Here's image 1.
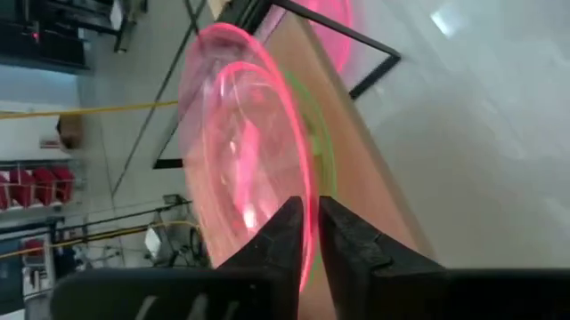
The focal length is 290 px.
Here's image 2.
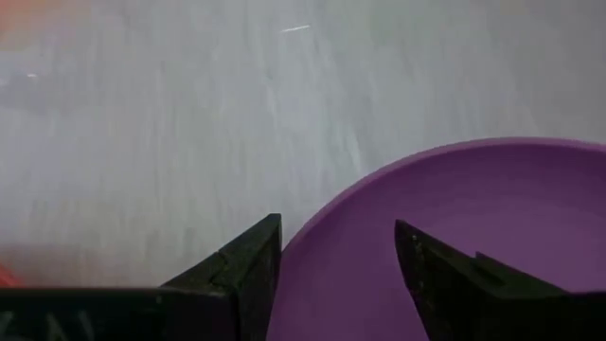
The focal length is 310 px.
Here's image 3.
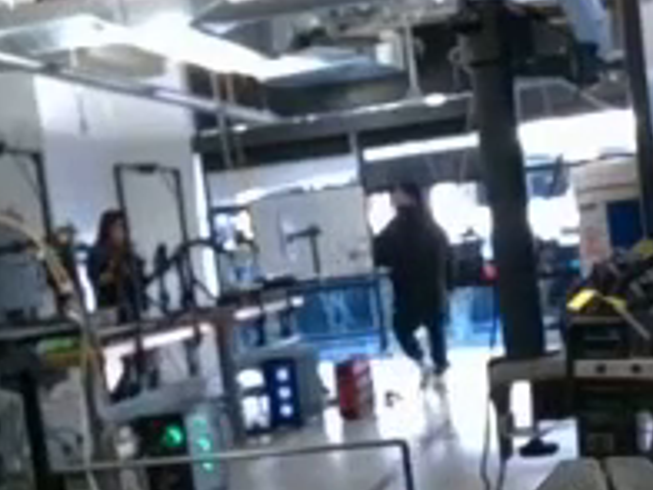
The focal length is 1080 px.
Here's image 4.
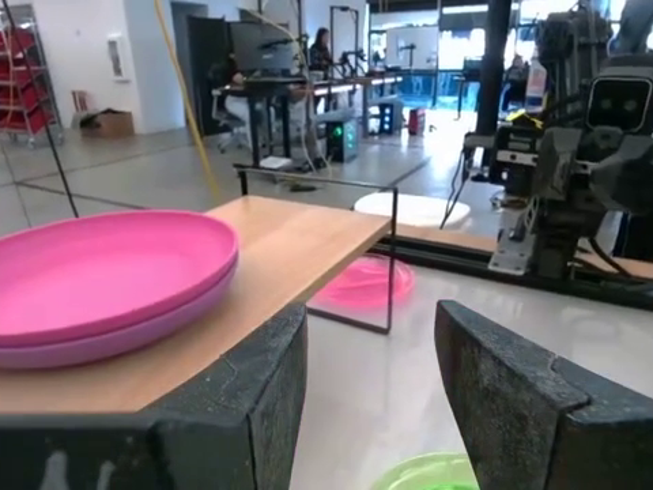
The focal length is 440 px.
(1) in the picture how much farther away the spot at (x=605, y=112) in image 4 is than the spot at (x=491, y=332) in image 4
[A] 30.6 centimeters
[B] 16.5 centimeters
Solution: [A]
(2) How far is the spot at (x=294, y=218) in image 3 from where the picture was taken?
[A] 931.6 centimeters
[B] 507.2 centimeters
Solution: [B]
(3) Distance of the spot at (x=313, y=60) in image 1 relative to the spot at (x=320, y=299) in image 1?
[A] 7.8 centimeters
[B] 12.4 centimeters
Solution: [B]
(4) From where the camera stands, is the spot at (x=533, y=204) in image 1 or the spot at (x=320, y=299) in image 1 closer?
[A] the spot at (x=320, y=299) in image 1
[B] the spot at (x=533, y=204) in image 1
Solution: [A]
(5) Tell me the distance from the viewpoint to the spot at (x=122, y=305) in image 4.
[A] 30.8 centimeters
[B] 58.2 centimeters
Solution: [A]
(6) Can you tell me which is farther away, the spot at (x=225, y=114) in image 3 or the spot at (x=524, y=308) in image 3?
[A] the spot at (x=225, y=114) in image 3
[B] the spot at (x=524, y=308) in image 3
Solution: [A]
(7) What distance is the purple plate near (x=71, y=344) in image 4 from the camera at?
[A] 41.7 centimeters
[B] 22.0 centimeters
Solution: [B]
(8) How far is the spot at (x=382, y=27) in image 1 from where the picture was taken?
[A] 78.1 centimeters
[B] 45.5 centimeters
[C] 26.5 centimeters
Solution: [C]
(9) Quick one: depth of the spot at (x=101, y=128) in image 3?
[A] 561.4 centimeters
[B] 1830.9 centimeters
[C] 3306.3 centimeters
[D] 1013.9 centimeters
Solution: [A]
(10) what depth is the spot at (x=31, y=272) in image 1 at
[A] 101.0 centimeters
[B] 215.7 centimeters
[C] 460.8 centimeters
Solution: [B]
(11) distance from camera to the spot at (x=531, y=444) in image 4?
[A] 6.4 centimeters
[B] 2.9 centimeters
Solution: [A]
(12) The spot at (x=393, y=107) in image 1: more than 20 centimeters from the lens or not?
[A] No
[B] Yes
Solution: [B]
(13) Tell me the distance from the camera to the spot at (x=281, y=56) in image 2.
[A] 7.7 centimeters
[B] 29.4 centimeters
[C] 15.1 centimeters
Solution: [C]
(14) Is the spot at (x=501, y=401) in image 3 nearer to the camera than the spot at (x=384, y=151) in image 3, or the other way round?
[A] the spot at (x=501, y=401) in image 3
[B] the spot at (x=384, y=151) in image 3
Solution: [A]
